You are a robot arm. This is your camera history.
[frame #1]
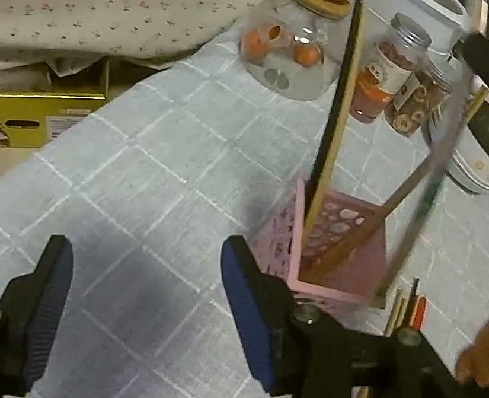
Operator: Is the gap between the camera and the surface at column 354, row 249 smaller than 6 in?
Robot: nope
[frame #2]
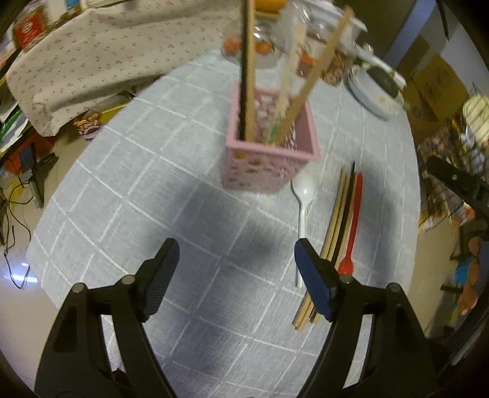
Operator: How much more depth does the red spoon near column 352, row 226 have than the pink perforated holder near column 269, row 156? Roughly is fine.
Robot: 3 in
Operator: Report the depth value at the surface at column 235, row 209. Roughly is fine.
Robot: 9 in
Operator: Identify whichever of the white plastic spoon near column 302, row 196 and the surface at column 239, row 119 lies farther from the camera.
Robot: the white plastic spoon near column 302, row 196
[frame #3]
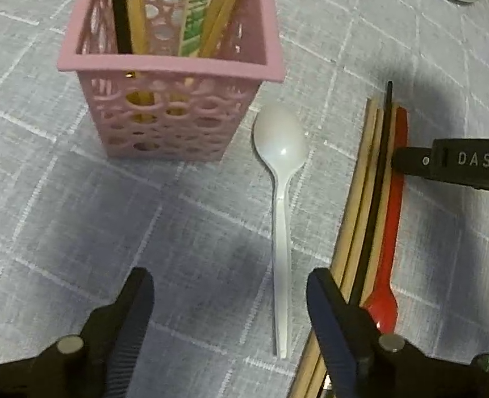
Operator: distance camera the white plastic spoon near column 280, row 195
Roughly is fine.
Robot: 8 in
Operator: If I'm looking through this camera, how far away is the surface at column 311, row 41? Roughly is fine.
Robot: 10 in
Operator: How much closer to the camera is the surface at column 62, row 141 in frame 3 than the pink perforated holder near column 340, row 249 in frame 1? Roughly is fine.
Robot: 3 in
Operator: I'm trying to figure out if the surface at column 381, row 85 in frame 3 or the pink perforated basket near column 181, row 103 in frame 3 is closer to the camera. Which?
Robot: the pink perforated basket near column 181, row 103 in frame 3
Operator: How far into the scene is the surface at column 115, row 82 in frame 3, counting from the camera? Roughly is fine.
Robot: 5 in
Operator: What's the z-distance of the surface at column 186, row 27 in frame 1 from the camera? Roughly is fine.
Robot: 22 in
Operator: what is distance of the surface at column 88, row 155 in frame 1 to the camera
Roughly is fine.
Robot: 12 in
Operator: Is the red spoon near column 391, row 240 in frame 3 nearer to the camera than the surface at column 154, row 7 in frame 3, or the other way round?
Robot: the surface at column 154, row 7 in frame 3
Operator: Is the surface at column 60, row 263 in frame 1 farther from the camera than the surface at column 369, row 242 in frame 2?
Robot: nope
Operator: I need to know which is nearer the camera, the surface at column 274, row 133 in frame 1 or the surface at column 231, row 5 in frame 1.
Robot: the surface at column 274, row 133 in frame 1
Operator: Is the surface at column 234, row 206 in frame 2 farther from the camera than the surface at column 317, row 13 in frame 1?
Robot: nope
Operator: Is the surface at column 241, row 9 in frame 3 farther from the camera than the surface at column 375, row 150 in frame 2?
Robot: nope
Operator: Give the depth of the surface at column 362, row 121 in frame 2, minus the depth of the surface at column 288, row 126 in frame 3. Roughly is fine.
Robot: 4 in
